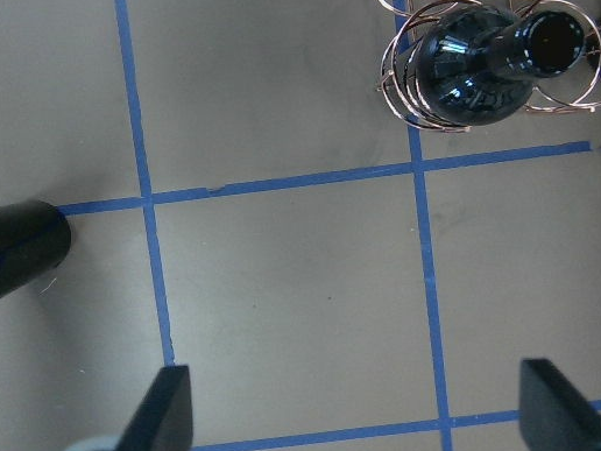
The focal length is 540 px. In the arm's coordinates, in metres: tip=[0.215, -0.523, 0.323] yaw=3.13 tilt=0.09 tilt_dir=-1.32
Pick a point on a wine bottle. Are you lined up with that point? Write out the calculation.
Wine bottle: pixel (475, 65)
Spot straight below the gripper: (334, 237)
Error right in the image ≈ 0.074 m
Error up in the image ≈ 0.116 m
Image right, in the arm's axes = (cos(yaw), sin(yaw)) = (cos(3.13), sin(3.13)) = (-1.000, 0.012)
Image up, in the arm's axes = (-sin(yaw), cos(yaw)) = (-0.012, -1.000)
Move = error right × image right + error up × image up = 0.074 × (-1.000, 0.012) + 0.116 × (-0.012, -1.000) = (-0.075, -0.115) m
Goal = tip + move = (0.215, -0.523) + (-0.075, -0.115) = (0.140, -0.638) m
Distance to move = √((-0.075)² + (-0.115)²) = 0.137 m
Lined up (within 0.02 m)? 0.137 ≥ 0.02, so no
